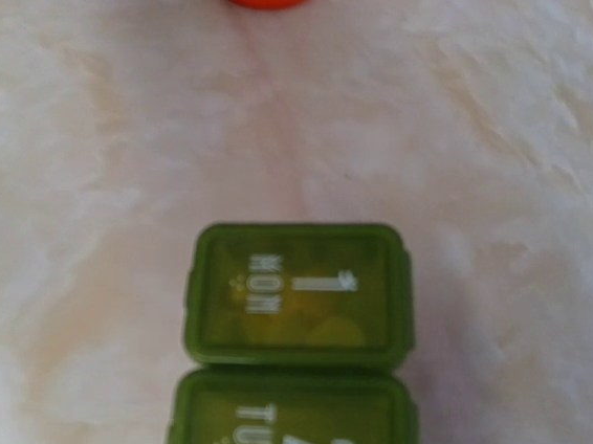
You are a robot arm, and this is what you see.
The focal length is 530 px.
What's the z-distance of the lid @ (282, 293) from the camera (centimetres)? 9.5
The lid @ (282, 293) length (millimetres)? 40
